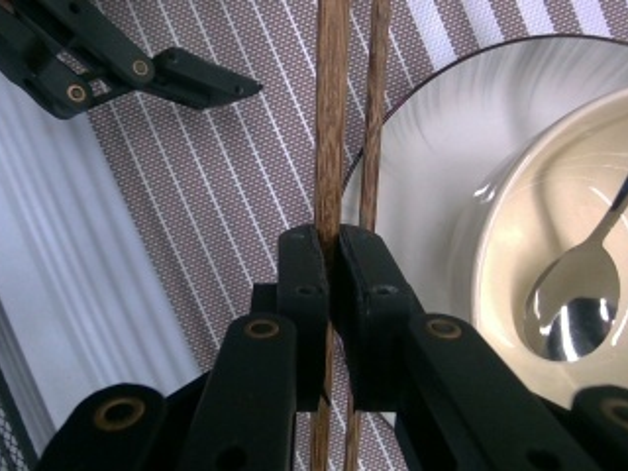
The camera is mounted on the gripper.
### If I drew a straight line from the surface at (179,281) to the surface at (120,157), how long would it be, in millimeters? Tell me briefly.
62 millimetres

### If I drew a straight line from the surface at (552,273) to the dark wooden chopstick located at (328,118), how long would it be, in millimeters? Tell me briefly.
123 millimetres

### If I drew a straight line from the surface at (261,256) to the white plate located at (426,128), how long would it be, in millimeters? Tell me briefly.
90 millimetres

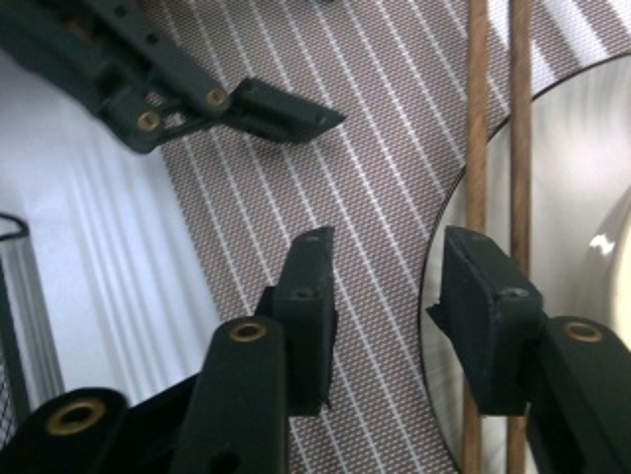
### If I drew a straight line from the surface at (139,174) to the shallow plate located at (568,198), how long would it be, in millimeters? Tell me briefly.
176 millimetres

### If I drew a straight line from the surface at (419,50) to the surface at (606,445), how long would it be, in millimeters? Tell me briefly.
169 millimetres

### If I drew a straight line from the surface at (523,180) to the surface at (440,149), how long would it be, in millimeters? Tell me briefly.
51 millimetres

